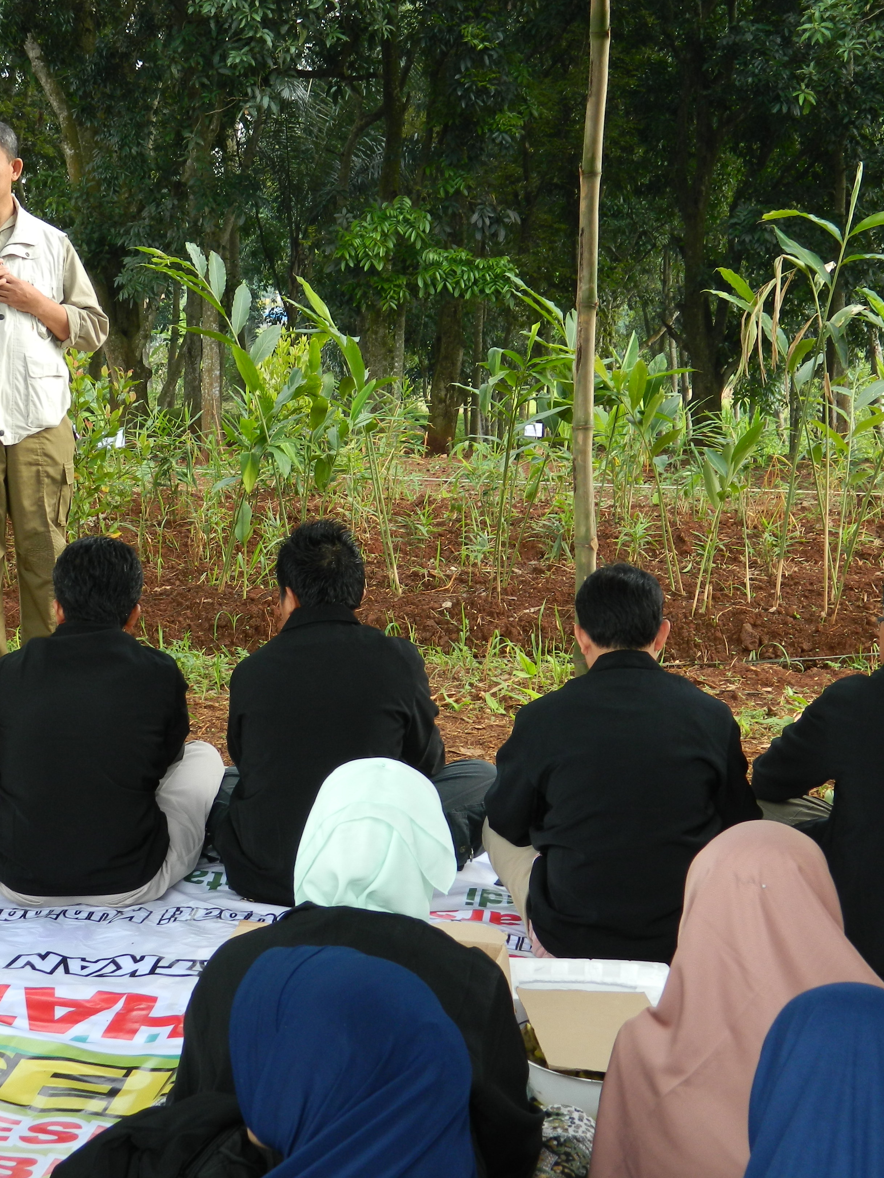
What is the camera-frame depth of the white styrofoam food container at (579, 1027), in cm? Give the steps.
Edge pixels: (593, 959), (593, 1116)
True span parallel to the image plane ≈ 24.3 cm
Span in the image = 1116 − 959 = 157 px
Focal length ≈ 1280 px
Distance from the camera = focal length × true span / span in the image = 1280 × 24.3 / 157 = 198.1 cm
